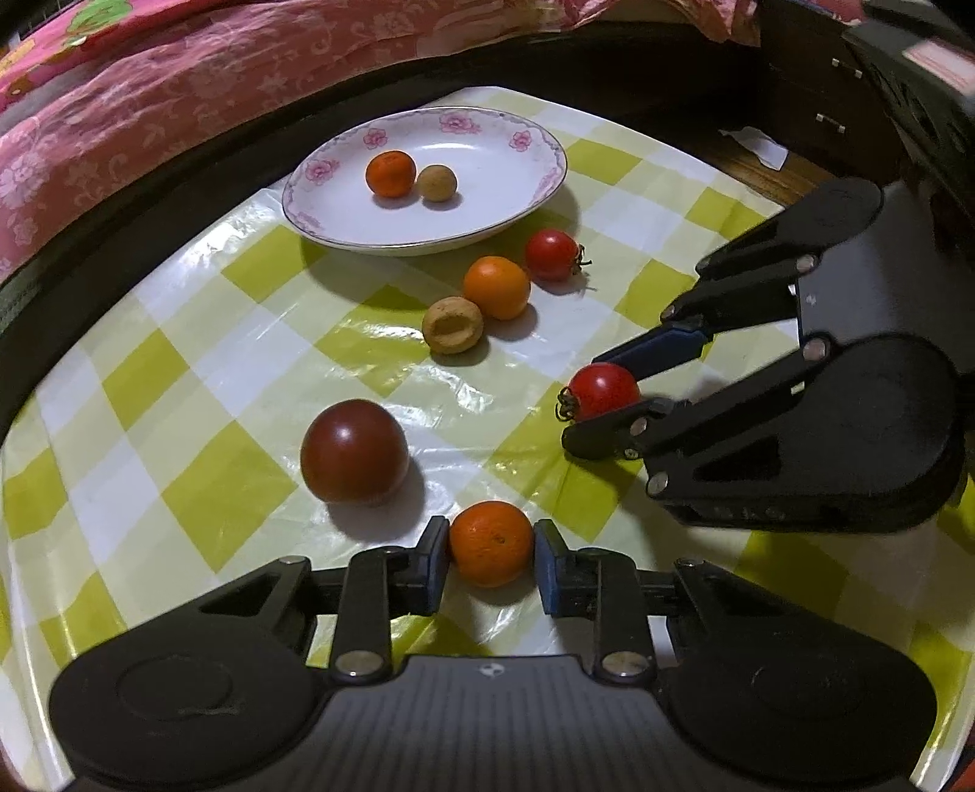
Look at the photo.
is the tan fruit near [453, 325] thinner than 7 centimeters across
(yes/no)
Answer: Yes.
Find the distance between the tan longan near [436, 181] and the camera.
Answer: 10.0 inches.
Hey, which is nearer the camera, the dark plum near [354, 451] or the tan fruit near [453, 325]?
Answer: The dark plum.
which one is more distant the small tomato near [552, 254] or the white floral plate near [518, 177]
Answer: The white floral plate.
